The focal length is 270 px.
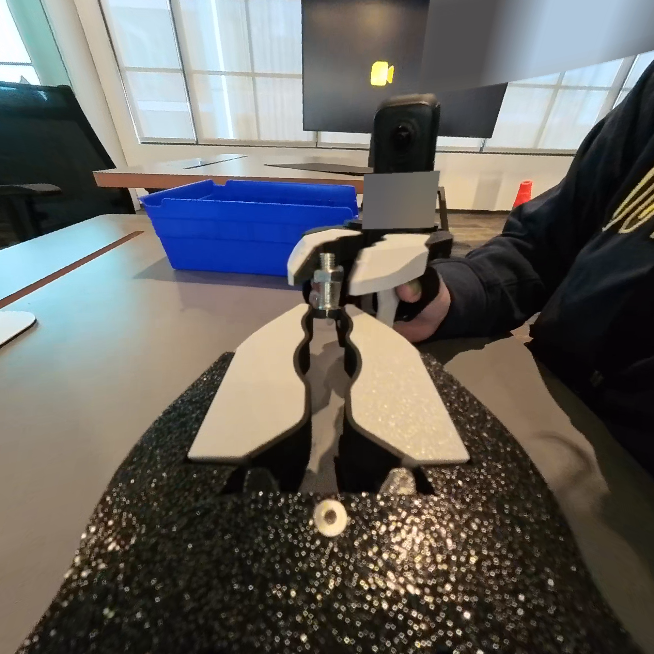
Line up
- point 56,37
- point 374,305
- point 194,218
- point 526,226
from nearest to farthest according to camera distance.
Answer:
point 374,305 < point 526,226 < point 194,218 < point 56,37

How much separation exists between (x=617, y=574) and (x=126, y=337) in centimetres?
39.2

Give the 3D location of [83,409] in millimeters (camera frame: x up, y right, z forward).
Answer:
(-61, -182, 205)

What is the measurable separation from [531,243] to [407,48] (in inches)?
107.95

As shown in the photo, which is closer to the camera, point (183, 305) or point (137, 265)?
point (183, 305)

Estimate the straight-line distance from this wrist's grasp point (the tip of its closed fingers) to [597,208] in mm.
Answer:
299

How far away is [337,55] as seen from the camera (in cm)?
210.9

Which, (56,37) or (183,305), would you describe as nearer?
(183,305)

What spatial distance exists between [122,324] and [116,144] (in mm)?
4488

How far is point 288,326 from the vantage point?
10.9 centimetres

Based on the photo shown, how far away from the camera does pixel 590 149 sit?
0.264 metres

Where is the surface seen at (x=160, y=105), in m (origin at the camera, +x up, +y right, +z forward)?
(2.665, -2.001, 3.300)

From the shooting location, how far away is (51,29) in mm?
2661

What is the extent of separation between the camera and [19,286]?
1.197 ft

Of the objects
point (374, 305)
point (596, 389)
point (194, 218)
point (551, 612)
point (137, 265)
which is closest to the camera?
point (551, 612)

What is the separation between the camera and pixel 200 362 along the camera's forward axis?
0.252m

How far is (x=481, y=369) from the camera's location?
0.255 meters

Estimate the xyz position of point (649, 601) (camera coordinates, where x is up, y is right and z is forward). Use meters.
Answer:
(-0.126, 0.147, 0.125)

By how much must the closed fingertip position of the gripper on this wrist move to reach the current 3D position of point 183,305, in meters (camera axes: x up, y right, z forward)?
(0.017, -0.176, 0.193)

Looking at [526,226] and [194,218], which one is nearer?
[526,226]

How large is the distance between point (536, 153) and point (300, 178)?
4431 millimetres

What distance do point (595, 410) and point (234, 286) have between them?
398 millimetres

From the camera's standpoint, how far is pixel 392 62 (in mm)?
2145

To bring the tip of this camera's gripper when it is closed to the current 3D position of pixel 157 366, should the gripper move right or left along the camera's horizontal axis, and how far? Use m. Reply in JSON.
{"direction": "left", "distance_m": 0.152}

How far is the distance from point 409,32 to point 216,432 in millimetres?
3066

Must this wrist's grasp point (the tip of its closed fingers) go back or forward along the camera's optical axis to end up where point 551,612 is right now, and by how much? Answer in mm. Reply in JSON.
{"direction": "back", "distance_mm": 104}

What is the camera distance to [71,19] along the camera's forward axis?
109.45 inches
